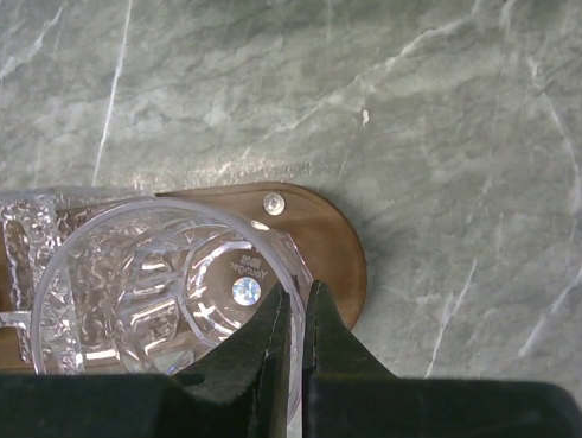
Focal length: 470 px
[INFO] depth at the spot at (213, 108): 280 millimetres
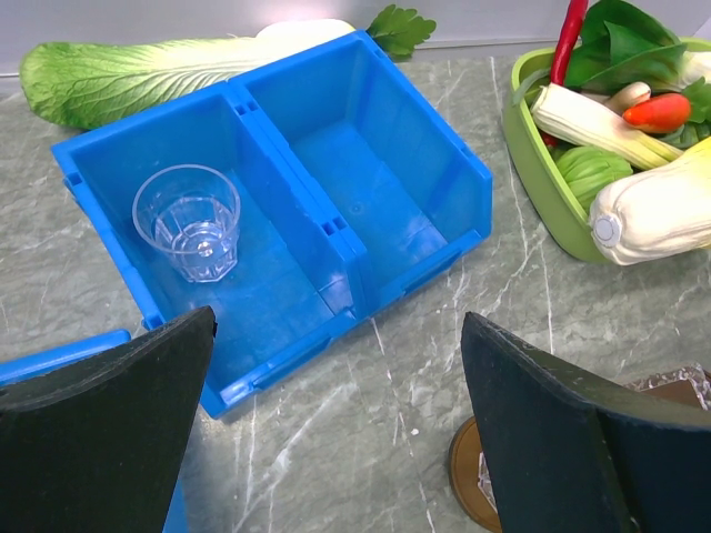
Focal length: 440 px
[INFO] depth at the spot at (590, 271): 499 millimetres
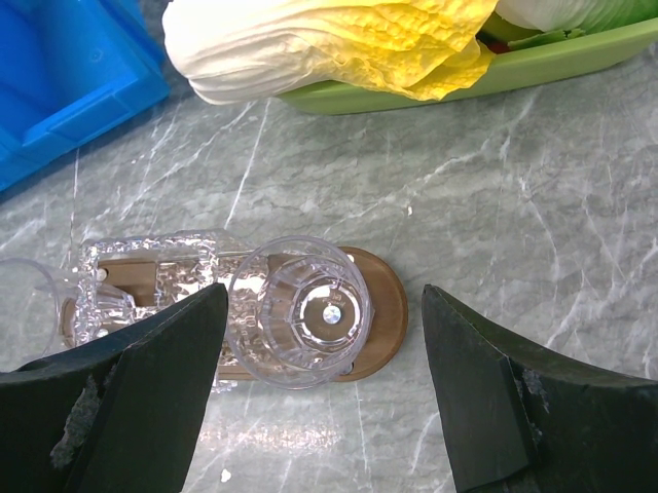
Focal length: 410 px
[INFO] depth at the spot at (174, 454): 103 millimetres
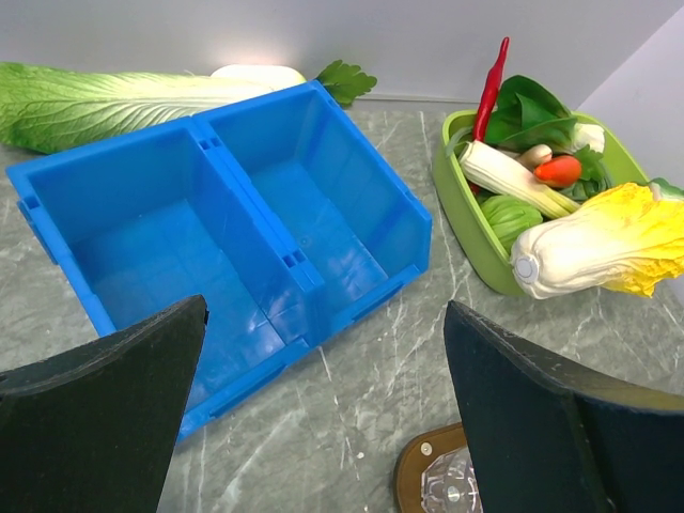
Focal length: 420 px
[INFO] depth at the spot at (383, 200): 452 millimetres
